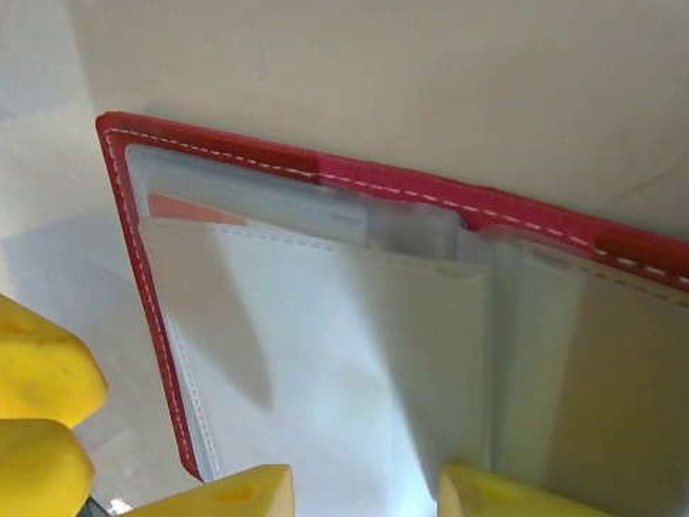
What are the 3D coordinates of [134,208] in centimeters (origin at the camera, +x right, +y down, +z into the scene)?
(-4.4, -1.0, 11.8)

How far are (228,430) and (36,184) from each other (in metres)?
0.096

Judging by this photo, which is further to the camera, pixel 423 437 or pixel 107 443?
pixel 107 443

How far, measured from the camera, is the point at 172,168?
101 mm

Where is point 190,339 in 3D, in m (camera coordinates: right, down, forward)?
(-0.033, 0.017, 0.119)

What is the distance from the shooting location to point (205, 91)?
10.0cm

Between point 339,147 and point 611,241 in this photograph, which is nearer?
point 611,241

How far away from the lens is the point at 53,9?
122 millimetres

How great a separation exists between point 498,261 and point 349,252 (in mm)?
22

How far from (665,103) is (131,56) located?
9.4 centimetres

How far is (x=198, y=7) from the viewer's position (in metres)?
0.093

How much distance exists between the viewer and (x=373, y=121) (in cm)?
7.9

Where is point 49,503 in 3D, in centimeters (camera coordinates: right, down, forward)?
(-4.5, 3.7, 8.3)

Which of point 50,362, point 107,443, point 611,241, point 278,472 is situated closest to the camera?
point 611,241

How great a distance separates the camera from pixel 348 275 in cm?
8.3

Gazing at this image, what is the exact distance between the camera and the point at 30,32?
133 millimetres

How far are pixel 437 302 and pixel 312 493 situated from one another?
6.3cm

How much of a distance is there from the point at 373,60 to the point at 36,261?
0.163 m

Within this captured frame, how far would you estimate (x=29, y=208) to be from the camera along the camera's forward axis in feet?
0.585

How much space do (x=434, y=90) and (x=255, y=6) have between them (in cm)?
3.3

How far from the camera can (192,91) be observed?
102 millimetres

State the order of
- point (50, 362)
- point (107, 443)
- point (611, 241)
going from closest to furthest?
point (611, 241), point (50, 362), point (107, 443)

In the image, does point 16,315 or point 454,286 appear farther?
point 16,315
